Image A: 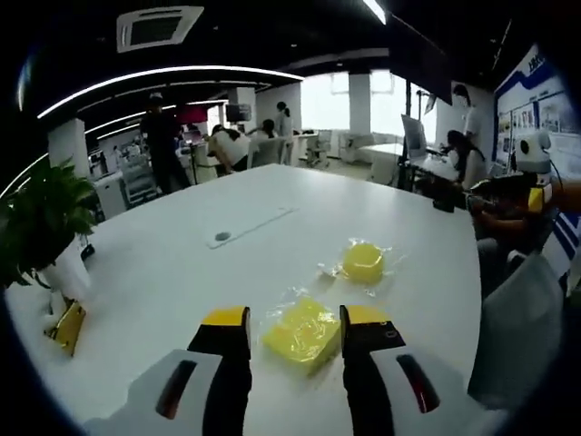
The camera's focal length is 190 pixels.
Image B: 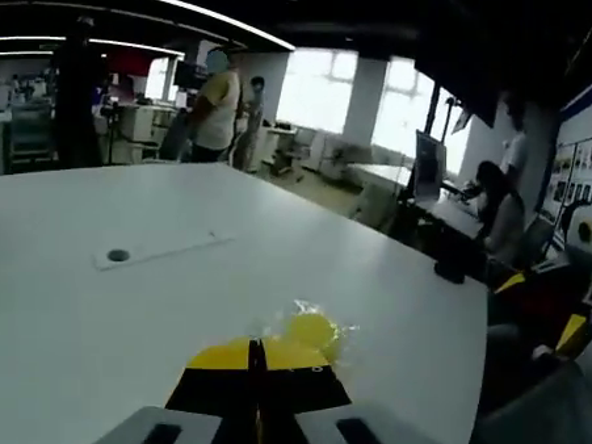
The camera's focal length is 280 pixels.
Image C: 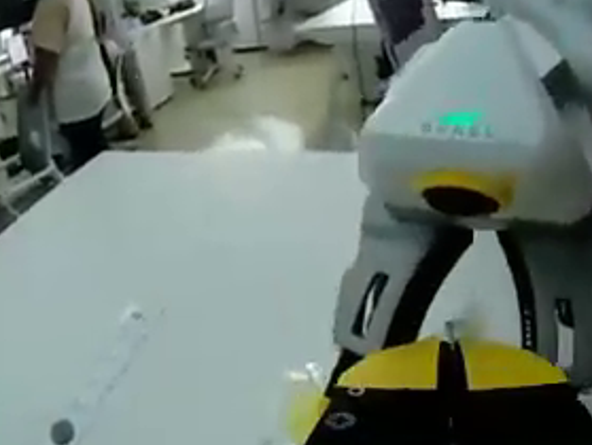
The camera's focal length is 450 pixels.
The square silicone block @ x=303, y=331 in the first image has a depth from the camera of 20.4 cm.
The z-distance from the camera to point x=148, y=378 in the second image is 23.4 cm.
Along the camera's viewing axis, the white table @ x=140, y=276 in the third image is 69.8 cm out.
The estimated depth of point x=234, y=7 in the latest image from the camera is 451.1 cm.
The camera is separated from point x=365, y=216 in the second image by 358.1 cm.
